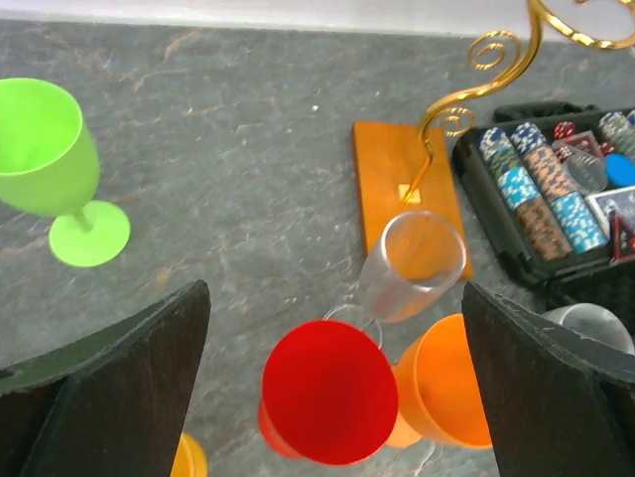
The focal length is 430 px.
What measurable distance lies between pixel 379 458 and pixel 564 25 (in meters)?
0.38

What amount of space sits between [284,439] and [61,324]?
0.28 meters

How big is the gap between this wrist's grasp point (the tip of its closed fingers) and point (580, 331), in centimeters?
24.3

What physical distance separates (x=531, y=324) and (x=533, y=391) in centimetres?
1.6

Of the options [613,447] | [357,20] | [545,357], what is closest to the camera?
[613,447]

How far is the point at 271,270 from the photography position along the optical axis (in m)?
0.46

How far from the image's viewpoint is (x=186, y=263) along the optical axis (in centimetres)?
44.9

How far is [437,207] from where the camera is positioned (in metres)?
0.50

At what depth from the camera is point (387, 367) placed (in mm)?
266

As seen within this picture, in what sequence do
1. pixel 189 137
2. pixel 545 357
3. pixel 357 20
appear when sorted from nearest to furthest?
pixel 545 357
pixel 189 137
pixel 357 20

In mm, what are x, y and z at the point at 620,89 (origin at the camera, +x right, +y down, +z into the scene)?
(520, -255, 698)

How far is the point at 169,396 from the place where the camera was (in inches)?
4.53

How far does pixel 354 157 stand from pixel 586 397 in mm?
487

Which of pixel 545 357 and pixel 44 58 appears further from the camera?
pixel 44 58

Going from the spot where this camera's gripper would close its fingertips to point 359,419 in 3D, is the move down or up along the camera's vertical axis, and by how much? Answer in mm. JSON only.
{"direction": "down", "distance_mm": 88}

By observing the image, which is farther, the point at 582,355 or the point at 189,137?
the point at 189,137

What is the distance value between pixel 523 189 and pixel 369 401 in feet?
1.12

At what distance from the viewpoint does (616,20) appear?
29.04 inches

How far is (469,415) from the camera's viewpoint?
0.30 meters

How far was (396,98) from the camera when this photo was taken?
0.60 m

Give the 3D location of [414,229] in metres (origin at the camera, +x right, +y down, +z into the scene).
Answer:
(0.063, -0.006, 0.276)

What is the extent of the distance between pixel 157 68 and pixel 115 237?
0.24 metres

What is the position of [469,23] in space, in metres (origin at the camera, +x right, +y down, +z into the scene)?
(0.255, -0.360, 0.699)

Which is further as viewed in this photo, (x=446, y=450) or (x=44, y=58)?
(x=44, y=58)

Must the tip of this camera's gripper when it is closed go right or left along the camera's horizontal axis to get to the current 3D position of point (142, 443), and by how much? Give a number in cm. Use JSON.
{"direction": "left", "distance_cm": 4.8}

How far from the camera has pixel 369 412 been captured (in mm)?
254

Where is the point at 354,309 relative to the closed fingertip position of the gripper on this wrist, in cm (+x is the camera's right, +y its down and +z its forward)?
(3.3, 5.6, 30.4)
